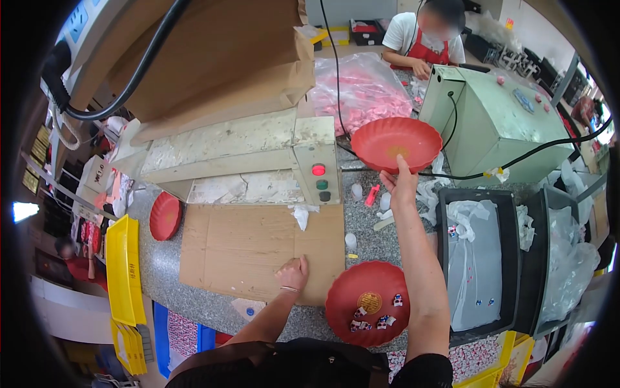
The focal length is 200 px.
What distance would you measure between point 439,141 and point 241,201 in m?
0.66

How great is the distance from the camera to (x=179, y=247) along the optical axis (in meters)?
0.68

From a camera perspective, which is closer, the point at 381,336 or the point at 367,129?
the point at 381,336

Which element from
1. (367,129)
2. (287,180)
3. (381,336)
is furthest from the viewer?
(287,180)

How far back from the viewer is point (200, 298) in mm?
581

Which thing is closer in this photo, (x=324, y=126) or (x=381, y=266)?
(x=324, y=126)

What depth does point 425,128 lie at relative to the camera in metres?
0.50

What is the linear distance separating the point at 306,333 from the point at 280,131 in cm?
55.7

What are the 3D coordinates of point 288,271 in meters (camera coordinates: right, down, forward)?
(-0.084, 0.219, 0.515)

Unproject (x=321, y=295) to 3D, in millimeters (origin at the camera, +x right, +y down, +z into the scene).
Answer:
(6, 299, 525)

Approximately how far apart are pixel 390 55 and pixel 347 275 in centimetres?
103.0

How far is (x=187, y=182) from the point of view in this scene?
71.1cm

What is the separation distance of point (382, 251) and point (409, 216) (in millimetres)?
246

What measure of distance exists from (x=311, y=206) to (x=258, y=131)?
0.30 meters

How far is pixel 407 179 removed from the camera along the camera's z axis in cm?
36.5

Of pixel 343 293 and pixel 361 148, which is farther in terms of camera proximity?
pixel 361 148

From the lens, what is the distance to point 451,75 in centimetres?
40.9

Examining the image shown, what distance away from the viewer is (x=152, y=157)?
489mm

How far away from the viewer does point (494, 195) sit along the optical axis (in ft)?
1.46

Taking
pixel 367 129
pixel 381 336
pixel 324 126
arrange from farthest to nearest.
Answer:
pixel 367 129, pixel 381 336, pixel 324 126

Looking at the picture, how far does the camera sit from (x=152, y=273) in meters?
0.65

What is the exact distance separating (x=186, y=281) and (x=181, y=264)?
0.237 ft

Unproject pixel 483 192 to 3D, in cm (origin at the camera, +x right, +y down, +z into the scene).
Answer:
(49.9, 0.1, 45.1)
